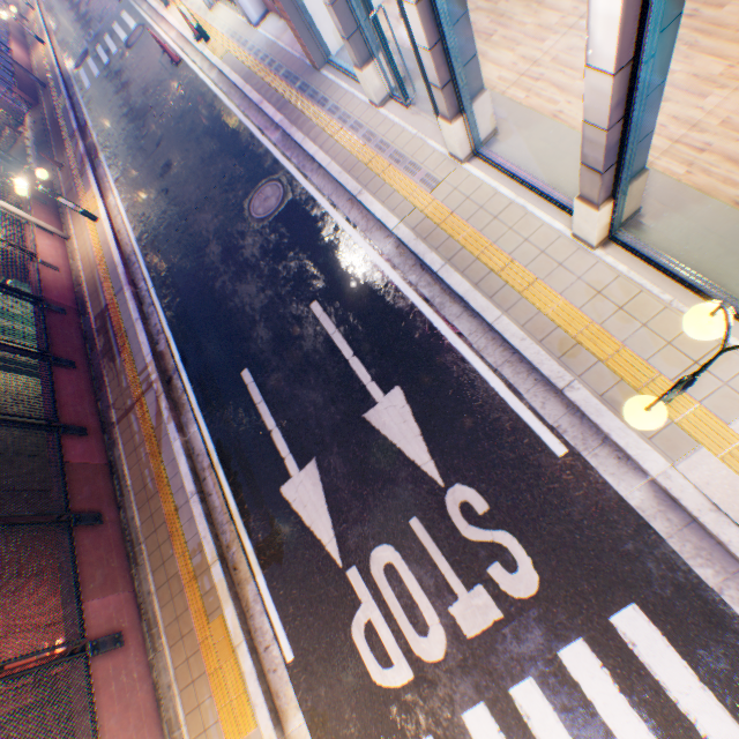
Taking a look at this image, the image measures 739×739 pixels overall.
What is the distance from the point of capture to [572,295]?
17.0ft

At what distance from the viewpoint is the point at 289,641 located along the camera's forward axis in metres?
5.85

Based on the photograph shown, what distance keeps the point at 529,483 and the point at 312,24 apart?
10987mm

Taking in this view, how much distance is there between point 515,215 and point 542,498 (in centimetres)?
430

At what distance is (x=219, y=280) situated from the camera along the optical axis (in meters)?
9.31

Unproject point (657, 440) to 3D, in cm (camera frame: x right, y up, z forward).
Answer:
(336, -83, 431)

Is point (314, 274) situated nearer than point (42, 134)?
Yes

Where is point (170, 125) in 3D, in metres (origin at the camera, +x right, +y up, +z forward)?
(-7.11, 8.72, 13.19)

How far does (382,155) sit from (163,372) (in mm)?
7205

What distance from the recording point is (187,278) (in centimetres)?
998

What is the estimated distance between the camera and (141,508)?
7941 millimetres

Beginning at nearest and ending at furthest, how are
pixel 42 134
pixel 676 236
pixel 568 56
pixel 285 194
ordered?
1. pixel 676 236
2. pixel 568 56
3. pixel 285 194
4. pixel 42 134

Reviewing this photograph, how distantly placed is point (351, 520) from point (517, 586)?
253 cm

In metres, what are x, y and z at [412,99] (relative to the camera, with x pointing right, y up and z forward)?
(0.90, 5.64, 7.72)

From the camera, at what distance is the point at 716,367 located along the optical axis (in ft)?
14.0

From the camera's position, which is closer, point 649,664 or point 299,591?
point 649,664

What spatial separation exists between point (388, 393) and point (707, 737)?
5.15 m

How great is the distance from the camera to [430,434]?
576 cm

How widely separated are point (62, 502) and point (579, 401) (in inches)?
381

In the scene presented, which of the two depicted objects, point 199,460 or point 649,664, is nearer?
point 649,664

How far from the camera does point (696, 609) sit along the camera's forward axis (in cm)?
393

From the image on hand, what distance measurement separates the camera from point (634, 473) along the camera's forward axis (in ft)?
14.7

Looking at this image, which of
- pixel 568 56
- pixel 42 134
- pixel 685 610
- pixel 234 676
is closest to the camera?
pixel 685 610
